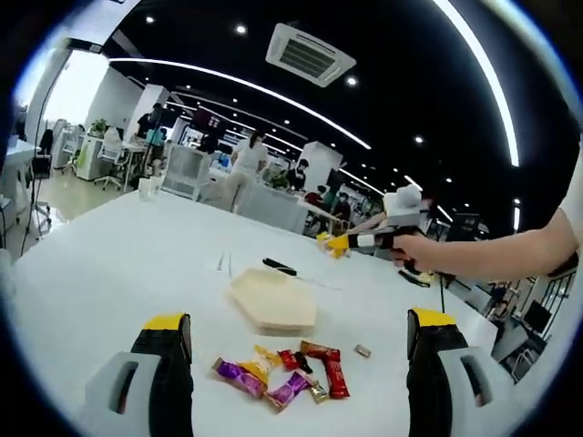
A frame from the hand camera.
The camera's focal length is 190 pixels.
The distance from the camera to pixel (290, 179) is 13.7 feet.
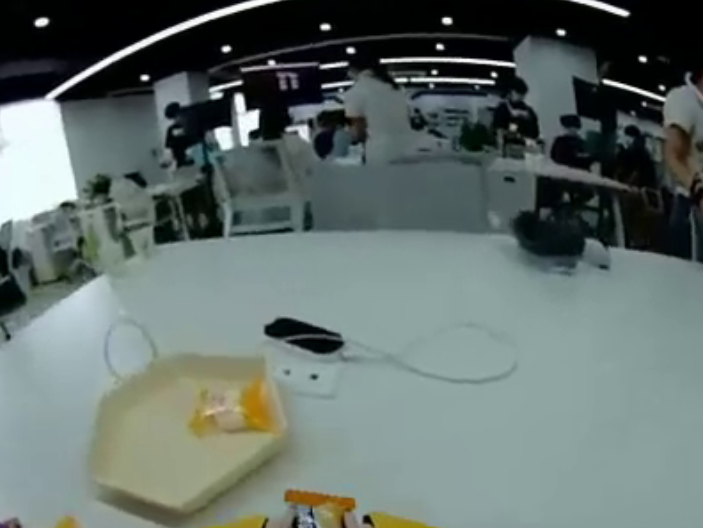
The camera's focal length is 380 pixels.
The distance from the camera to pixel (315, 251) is 2.7 feet.
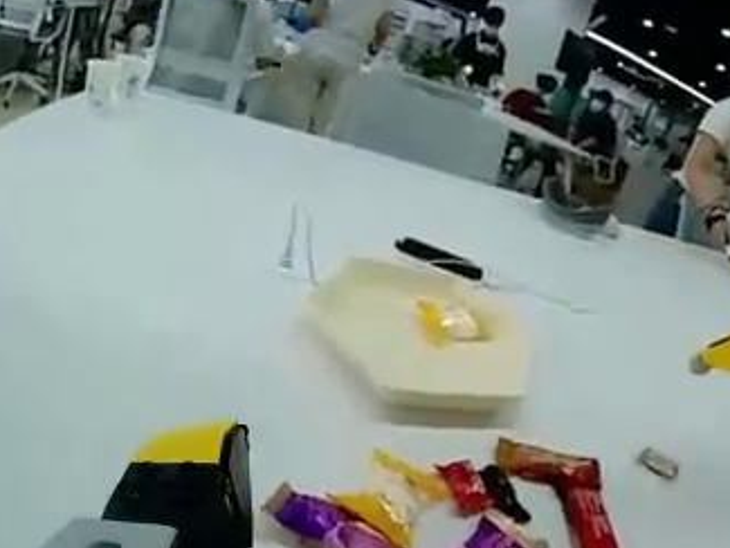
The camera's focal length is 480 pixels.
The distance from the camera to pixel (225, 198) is 2.0 feet.
